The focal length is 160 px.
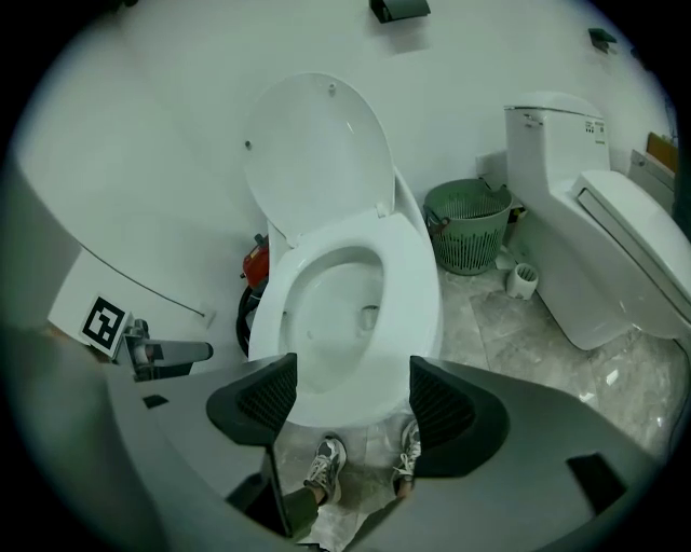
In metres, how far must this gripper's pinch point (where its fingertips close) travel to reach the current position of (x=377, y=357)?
0.11

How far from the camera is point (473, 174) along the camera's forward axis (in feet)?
1.83

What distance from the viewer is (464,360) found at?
44.1 cm

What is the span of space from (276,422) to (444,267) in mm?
794

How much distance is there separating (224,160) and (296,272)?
813 mm

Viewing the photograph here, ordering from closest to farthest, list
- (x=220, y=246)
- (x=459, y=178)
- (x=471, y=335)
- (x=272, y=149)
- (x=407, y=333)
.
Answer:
1. (x=407, y=333)
2. (x=272, y=149)
3. (x=471, y=335)
4. (x=459, y=178)
5. (x=220, y=246)

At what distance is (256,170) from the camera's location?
36.5cm

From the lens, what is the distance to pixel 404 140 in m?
0.52

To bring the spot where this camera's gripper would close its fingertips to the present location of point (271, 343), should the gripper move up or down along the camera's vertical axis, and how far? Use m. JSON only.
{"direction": "down", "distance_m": 0.073}

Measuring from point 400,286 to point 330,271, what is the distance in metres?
0.27

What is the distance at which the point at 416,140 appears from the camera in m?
0.52

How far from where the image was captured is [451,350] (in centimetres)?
48.0

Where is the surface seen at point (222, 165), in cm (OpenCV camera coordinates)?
(-65.7, -58.7, 63.4)

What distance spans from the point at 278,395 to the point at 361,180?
40.9 centimetres

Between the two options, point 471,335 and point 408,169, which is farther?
point 408,169

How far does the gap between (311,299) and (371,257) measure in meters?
0.21

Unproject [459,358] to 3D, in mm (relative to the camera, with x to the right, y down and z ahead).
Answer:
(374, 275, 453)

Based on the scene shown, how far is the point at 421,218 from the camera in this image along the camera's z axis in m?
0.31

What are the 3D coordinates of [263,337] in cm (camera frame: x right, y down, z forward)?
(-16.7, 12.2, 29.3)

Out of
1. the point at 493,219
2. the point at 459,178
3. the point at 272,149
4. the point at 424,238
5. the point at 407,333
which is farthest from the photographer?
the point at 459,178

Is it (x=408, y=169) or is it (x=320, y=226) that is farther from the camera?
(x=408, y=169)

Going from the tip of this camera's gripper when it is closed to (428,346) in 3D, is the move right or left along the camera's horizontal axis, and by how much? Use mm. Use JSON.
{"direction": "right", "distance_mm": 101}

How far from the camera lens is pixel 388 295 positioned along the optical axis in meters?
0.24

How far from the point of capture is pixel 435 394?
2.41 inches

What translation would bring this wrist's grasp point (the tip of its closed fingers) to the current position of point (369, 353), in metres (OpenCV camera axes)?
(0.035, 0.045, 0.092)

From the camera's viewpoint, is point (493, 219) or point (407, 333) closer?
point (407, 333)

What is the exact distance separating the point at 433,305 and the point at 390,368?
0.316ft
